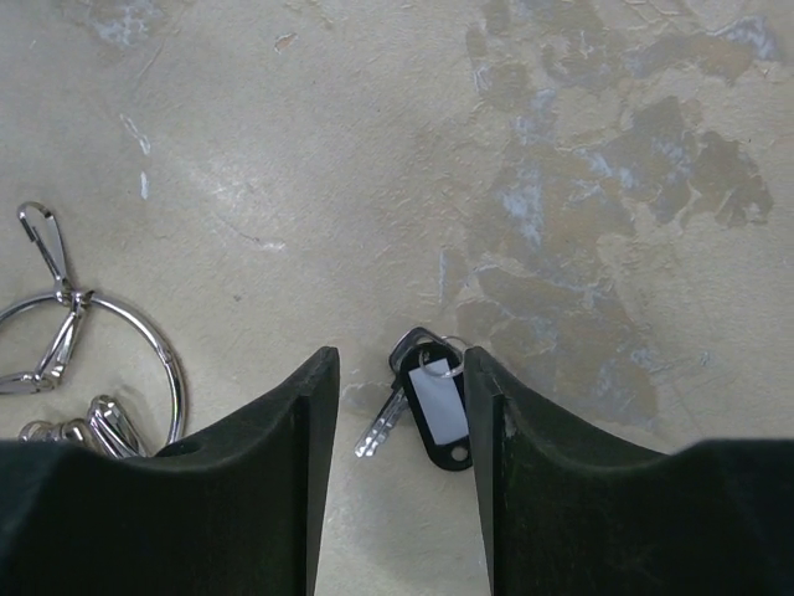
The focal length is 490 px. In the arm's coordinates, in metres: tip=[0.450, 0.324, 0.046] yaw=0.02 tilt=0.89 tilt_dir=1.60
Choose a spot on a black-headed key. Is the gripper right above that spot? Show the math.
Black-headed key: pixel (428, 404)
Going straight down, the gripper lands at: (403, 347)
Error right in the picture: about 0.010 m
Error up in the picture: about -0.021 m
Picture right, in the arm's axes = (cos(yaw), sin(yaw)) = (cos(0.02), sin(0.02)) = (1.000, 0.020)
Picture up, in the arm's axes = (-sin(yaw), cos(yaw)) = (-0.020, 1.000)
Move = error right * picture right + error up * picture up = 0.010 * (1.000, 0.020) + (-0.021) * (-0.020, 1.000) = (0.010, -0.021) m
New position = tip + move = (0.450, 0.324) + (0.010, -0.021) = (0.460, 0.303) m
Distance to move = sqrt(0.010^2 + (-0.021)^2) = 0.023 m
Lined up (within 0.02 m)? 0.023 >= 0.02, so no
